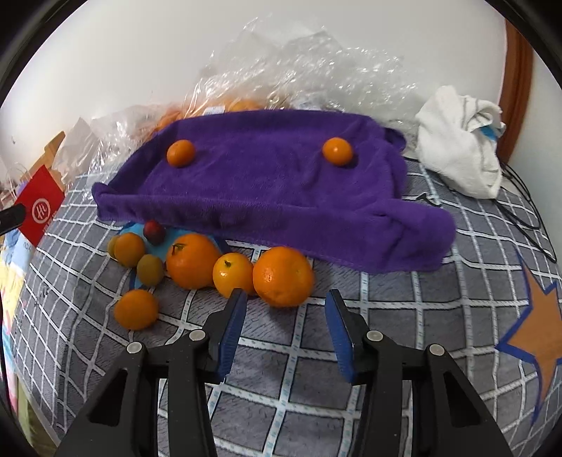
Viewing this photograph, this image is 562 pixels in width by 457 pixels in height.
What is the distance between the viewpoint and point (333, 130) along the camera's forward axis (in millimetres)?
264

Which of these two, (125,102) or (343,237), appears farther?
(125,102)

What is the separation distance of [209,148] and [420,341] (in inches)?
13.27

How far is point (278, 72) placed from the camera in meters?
0.315

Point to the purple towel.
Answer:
(267,176)

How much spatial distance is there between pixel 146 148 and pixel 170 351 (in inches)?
12.20

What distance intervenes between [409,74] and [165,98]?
1.810ft

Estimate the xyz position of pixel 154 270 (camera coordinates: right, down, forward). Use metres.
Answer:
(-0.108, 0.026, 0.153)

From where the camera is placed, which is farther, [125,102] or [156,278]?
[125,102]

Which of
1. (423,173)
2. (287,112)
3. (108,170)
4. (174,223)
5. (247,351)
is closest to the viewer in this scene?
(247,351)

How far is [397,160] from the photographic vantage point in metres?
0.187

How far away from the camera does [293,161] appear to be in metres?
0.240

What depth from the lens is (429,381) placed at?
4.6cm

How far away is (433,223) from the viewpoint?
0.421 feet

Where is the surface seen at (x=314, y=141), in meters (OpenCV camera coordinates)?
(0.038, -0.129, 0.265)

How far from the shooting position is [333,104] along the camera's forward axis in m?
0.282

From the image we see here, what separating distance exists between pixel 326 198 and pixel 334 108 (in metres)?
0.187

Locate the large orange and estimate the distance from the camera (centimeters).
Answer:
(283, 276), 12.6 centimeters

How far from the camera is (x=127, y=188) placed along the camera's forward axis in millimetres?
233
